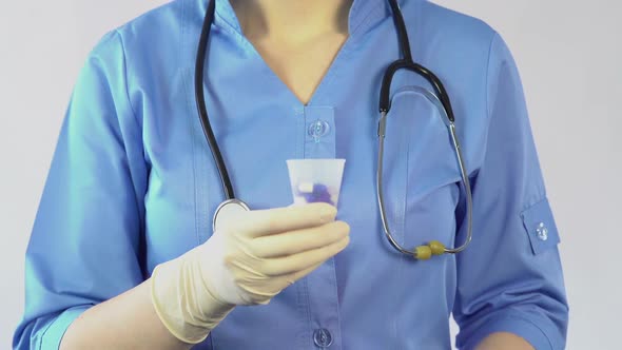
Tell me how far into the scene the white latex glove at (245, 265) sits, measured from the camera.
1098 mm

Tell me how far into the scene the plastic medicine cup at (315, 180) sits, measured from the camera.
1082 mm

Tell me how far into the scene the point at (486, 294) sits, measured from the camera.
1347 mm

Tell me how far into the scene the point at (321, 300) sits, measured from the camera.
1220 mm

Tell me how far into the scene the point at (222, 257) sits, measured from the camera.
1104 mm

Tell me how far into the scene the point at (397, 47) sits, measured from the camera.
1299 mm

